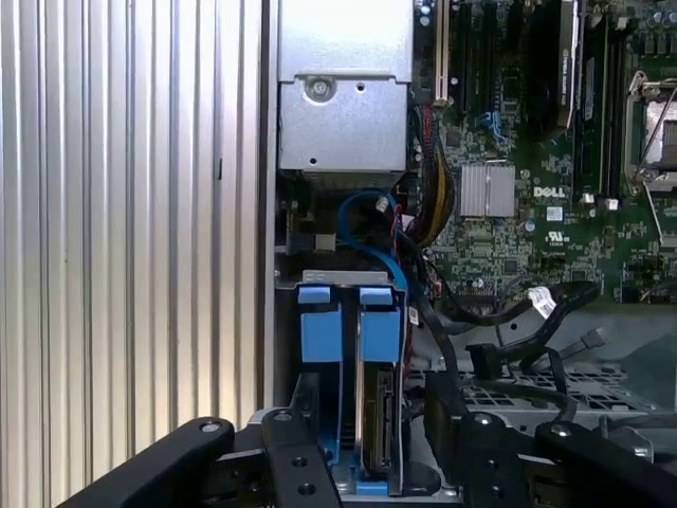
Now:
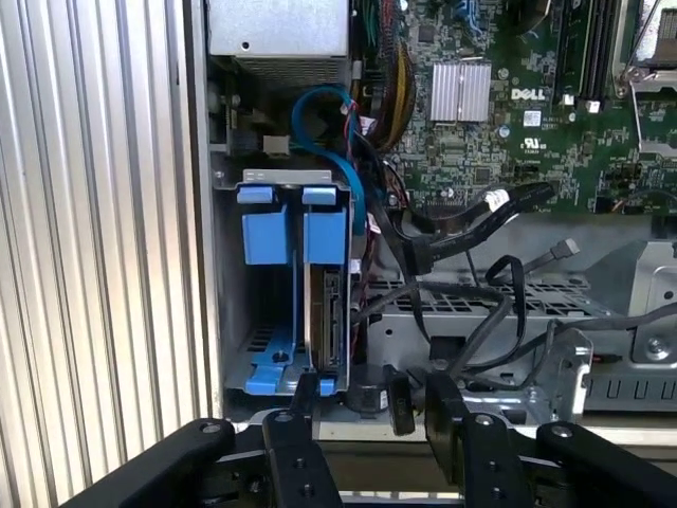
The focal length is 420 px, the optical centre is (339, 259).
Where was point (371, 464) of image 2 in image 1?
out of view
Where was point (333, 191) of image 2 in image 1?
[389, 291]
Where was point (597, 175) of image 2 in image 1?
[620, 266]
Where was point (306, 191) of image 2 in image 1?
[363, 291]
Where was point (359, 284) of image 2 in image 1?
[404, 378]
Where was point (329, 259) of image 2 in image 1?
[383, 357]
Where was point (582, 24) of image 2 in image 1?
[596, 134]
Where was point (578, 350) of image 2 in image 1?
[637, 451]
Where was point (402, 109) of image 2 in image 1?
[441, 210]
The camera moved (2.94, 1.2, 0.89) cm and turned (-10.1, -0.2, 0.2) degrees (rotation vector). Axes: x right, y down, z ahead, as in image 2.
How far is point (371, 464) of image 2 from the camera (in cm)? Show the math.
Match in image 1: out of view, so can't triangulate
Depth ≈ 22.5 cm
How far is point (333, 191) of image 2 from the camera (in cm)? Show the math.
Match in image 1: (389, 291)
Lens distortion: small
Without the rotation = (389, 291) rotated by (10.1, 0.2, -0.2) degrees = (391, 217)
Disparity in x = 391 - 333 = 58 px
Pixels from centre = 391 - 339 = 52 px
Depth = (focal length × move right - pixels from centre × move ahead) / disparity = (420 × 2.94 - 52 × 0.89) / 58 = (1234.8 - 46.28) / 58 = 1188.52 / 58 = 20.5 cm
